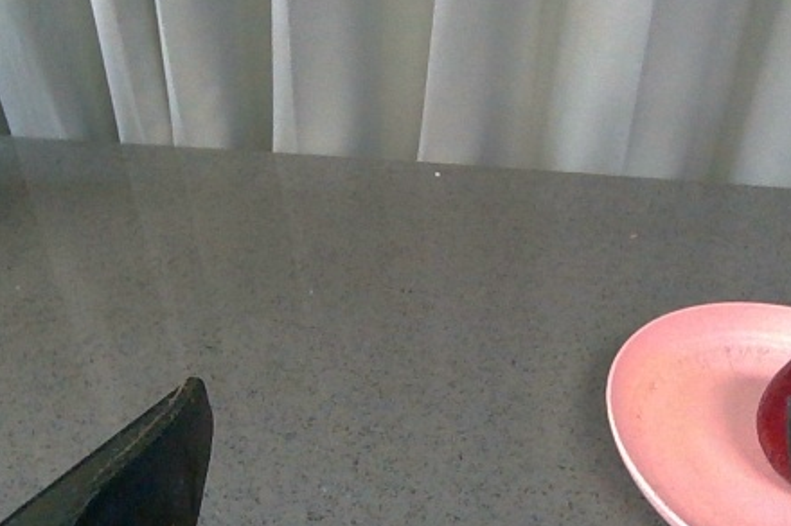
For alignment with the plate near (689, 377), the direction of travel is right.
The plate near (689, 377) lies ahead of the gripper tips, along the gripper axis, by 11.2 in.
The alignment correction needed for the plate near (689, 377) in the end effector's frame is 6.4 in right and 9.0 in down.
